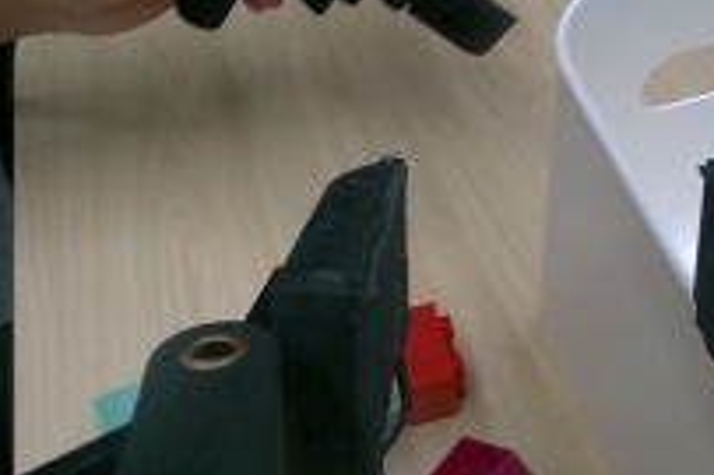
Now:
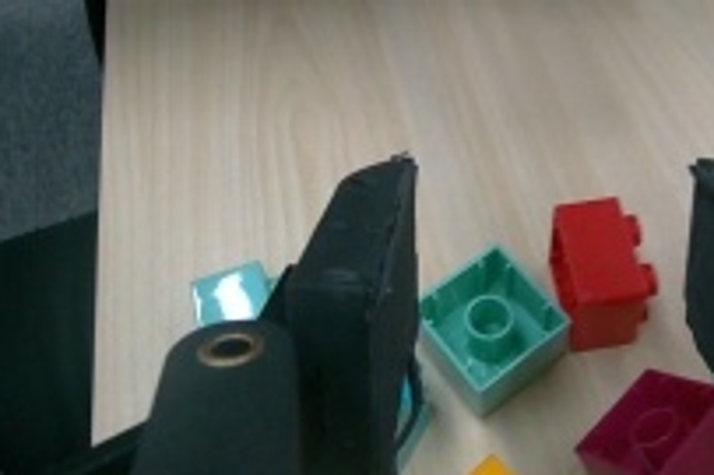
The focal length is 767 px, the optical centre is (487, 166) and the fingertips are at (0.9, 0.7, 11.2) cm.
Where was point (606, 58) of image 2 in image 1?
[443, 171]
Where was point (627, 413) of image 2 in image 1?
[445, 472]
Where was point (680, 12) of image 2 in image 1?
[505, 127]
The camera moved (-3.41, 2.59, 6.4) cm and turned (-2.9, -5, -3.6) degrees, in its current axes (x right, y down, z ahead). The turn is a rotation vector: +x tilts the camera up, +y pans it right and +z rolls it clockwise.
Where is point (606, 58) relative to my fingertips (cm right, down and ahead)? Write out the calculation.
In image 1: (443, 171)
Lens distortion: small
Without the rotation = (443, 171) rotated by (2.9, 5, 3.6) degrees = (511, 132)
Shift in x = 511 - 606 = -95 px
Pixels from centre = 511 - 487 = 24 px
Depth = (focal length * move right - pixels from centre * move ahead) / shift = (767 * (-3.41) - 24 * 6.4) / (-95) = (-2615.47 - 153.6) / (-95) = -2769.07 / (-95) = 29.1 cm
Right of the camera = (x - centre x) * depth / focal length = (606 - 487) * 29.1 / 767 = 4.5 cm
Down from the camera = (y - centre y) * depth / focal length = (58 - 166) * 29.1 / 767 = -4.1 cm
From the fingertips = (right, down, depth) - fingertips = (4.5, -4.1, 29.1) - (0.9, 0.7, 11.2) = (3.6, -4.8, 17.9) cm
Would closing now pinch that exact spot? no
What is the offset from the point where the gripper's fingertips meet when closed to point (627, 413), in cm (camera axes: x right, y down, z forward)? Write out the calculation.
In image 1: (445, 472)
Lens distortion: small
Without the rotation = (445, 472) rotated by (2.9, 5, 3.6) degrees = (495, 426)
Shift in x = 495 - 627 = -132 px
Pixels from centre = 495 - 487 = 8 px
Depth = (focal length * move right - pixels from centre * move ahead) / shift = (767 * (-3.41) - 8 * 6.4) / (-132) = (-2615.47 - 51.2) / (-132) = -2666.67 / (-132) = 20.2 cm
Right of the camera = (x - centre x) * depth / focal length = (627 - 487) * 20.2 / 767 = 3.7 cm
Down from the camera = (y - centre y) * depth / focal length = (413 - 166) * 20.2 / 767 = 6.5 cm
From the fingertips = (right, down, depth) - fingertips = (3.7, 6.5, 20.2) - (0.9, 0.7, 11.2) = (2.8, 5.8, 9.0) cm
Would closing now pinch that exact spot? no
